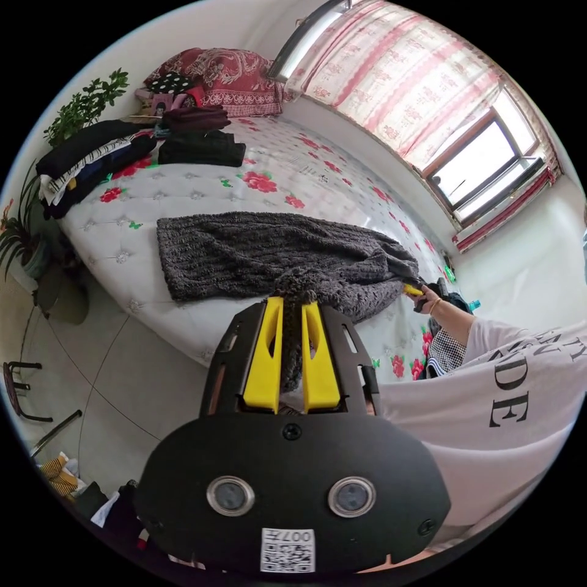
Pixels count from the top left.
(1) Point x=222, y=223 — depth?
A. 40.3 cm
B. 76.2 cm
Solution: A.
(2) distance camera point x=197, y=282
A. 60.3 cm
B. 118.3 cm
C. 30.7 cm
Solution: C.
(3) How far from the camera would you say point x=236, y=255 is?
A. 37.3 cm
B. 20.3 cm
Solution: A.
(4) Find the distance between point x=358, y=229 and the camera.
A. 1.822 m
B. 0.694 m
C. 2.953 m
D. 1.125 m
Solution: B.
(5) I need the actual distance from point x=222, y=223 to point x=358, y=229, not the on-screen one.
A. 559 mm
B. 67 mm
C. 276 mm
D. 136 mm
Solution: A.
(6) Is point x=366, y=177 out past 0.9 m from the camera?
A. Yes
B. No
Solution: A.
